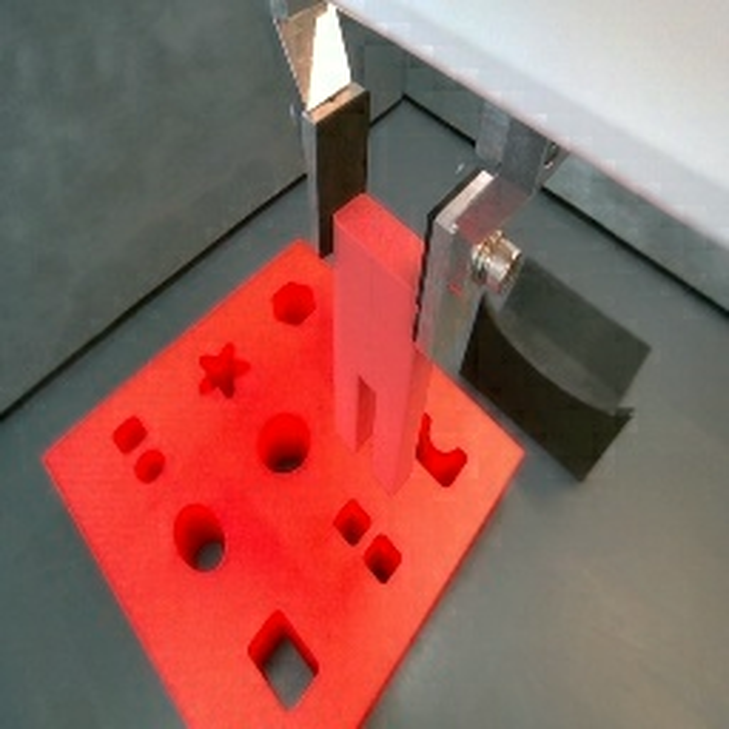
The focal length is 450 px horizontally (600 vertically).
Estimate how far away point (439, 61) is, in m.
0.077
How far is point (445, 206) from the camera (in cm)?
10.9
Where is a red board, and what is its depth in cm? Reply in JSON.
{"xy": [229, 442], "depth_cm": 29.9}
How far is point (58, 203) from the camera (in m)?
0.370
